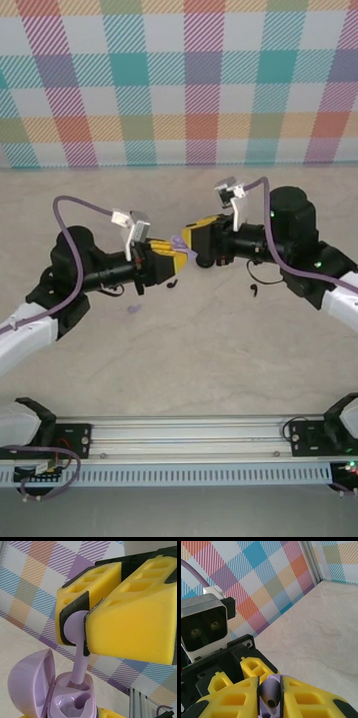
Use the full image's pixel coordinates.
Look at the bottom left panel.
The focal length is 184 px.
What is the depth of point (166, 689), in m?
0.72
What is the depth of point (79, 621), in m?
0.07
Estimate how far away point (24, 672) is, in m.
0.07
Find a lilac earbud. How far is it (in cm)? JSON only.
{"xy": [78, 638], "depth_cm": 7.5}
